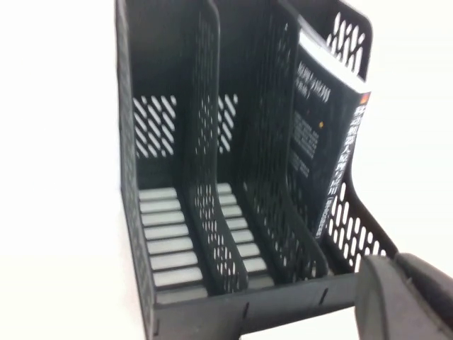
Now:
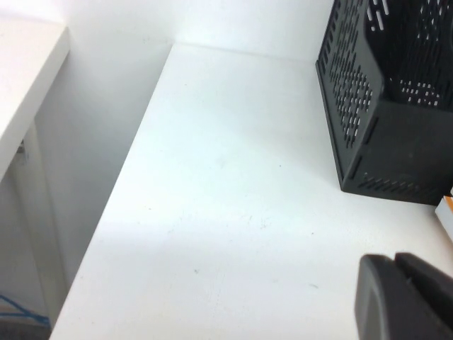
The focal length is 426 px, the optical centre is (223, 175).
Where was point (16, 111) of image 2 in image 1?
out of view
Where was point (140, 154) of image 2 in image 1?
out of view
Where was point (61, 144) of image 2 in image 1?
out of view
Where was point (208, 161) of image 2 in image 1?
out of view
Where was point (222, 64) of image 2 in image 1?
[23, 227]
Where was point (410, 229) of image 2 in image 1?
out of view
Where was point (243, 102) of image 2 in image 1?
[48, 274]
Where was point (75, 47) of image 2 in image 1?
out of view
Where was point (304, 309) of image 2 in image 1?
out of view
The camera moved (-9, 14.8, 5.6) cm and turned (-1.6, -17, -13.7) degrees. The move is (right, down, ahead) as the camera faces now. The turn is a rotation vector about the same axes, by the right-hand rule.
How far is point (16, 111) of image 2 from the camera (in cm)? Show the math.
Match in image 1: out of view, so can't triangulate
Depth by eye ≈ 42.9 cm
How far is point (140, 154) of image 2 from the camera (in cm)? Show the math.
Match in image 1: out of view, so can't triangulate
Depth by eye ≈ 38.5 cm
